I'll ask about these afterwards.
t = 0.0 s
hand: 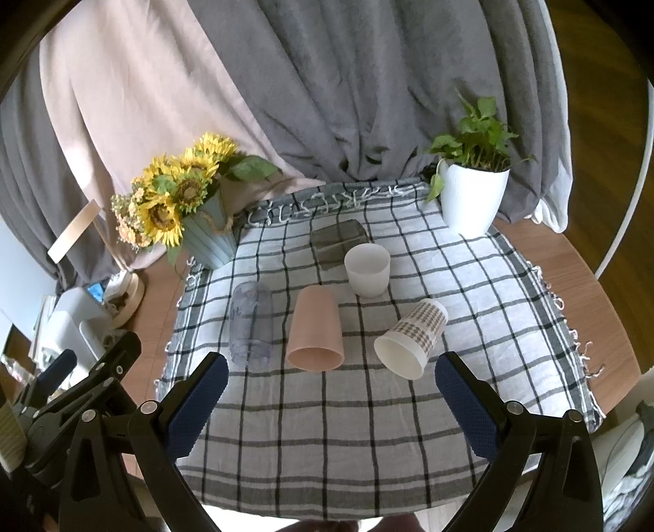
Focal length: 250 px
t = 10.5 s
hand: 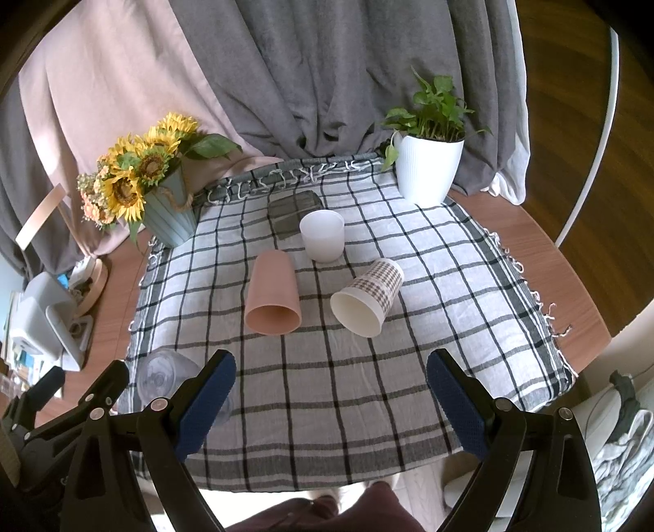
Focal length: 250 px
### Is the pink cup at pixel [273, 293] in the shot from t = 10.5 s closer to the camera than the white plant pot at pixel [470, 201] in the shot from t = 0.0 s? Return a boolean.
true

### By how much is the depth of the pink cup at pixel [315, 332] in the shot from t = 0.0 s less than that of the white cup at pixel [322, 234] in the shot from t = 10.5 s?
2.4 inches

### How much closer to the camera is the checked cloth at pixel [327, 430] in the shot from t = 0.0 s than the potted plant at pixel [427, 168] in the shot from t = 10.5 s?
5.0 inches

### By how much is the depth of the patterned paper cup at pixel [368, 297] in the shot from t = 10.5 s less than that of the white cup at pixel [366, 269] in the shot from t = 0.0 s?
3.0 inches

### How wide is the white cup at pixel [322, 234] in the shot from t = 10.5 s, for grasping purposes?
2.5 inches

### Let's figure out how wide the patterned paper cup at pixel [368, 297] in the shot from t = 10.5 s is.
2.4 inches

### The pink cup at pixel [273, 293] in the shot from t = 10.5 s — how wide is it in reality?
2.6 inches

